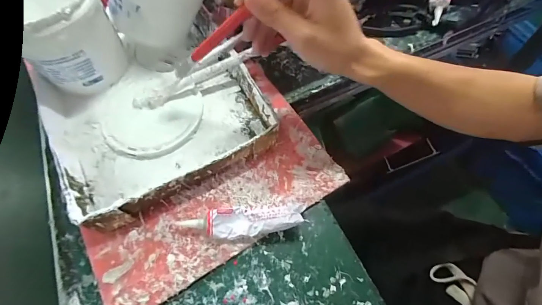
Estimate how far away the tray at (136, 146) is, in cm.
35.6
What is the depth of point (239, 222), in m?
0.288
